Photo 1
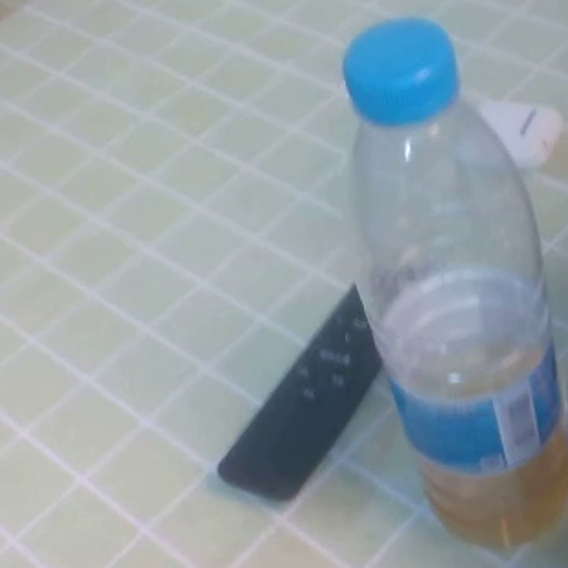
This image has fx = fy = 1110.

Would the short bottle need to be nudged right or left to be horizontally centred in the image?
left
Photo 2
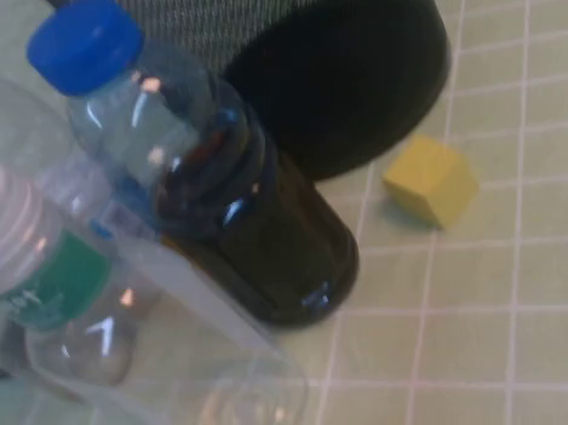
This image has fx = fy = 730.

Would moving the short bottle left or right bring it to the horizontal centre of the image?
right
